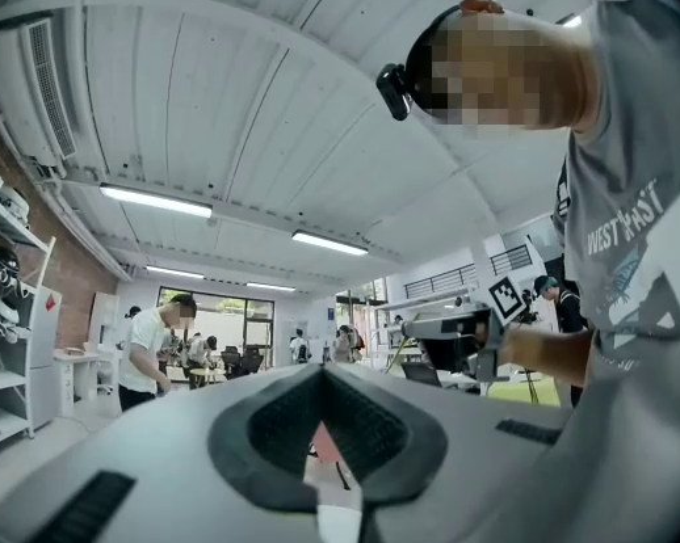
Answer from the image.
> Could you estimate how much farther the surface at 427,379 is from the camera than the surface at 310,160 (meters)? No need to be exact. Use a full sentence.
The difference in camera distance, the surface at 427,379 minus the surface at 310,160, is 0.3 meters.
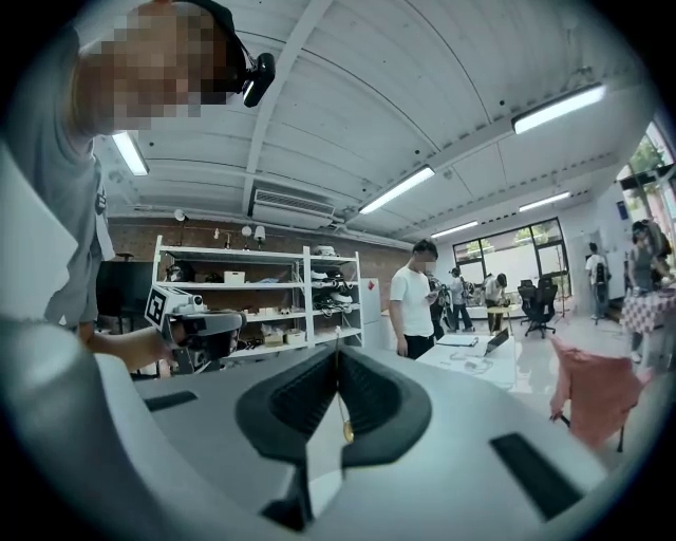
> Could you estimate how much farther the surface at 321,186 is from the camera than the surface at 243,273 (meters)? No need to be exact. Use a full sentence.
The difference in camera distance, the surface at 321,186 minus the surface at 243,273, is 0.4 meters.
